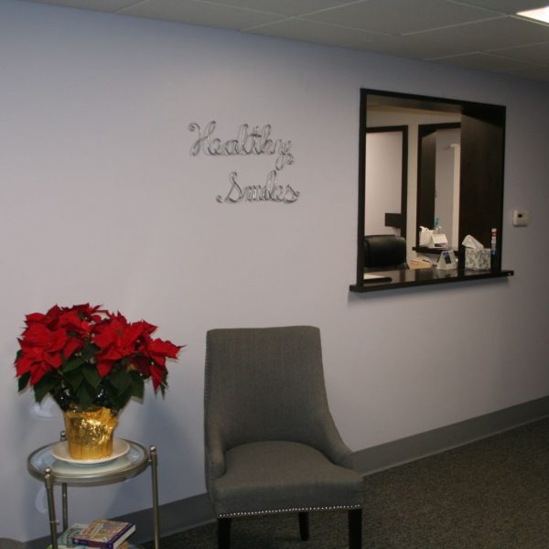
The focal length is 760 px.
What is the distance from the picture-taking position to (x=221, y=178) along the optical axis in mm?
3523

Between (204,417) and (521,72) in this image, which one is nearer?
(204,417)

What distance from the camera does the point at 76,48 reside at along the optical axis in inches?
120

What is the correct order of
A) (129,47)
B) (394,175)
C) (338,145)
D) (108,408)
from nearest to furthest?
1. (108,408)
2. (129,47)
3. (338,145)
4. (394,175)

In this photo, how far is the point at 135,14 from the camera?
10.2ft

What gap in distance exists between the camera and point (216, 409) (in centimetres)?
320

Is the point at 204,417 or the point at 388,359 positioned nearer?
the point at 204,417

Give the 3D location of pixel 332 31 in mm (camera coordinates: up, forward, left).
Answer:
(1114, 3482, -267)

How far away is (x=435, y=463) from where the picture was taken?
439 cm

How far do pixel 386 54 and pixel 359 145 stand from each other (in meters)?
0.52

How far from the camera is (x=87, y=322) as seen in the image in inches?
103

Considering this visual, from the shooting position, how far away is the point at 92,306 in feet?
10.5

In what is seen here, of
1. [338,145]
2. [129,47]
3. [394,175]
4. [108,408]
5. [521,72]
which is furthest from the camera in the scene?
[394,175]

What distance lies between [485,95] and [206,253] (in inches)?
88.3

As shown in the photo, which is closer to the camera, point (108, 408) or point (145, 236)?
point (108, 408)

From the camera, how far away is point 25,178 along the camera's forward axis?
297 centimetres

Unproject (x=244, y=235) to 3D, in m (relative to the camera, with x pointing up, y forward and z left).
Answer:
(0.19, 3.64, 0.14)

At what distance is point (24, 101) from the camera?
9.65 ft

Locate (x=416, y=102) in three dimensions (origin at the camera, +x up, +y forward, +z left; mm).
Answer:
(982, 4320, -810)

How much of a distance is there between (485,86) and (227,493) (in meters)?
3.12

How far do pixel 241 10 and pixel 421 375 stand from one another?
243 cm

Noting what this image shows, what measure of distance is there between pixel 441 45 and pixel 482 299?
174 cm

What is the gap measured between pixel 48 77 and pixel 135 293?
0.96 metres
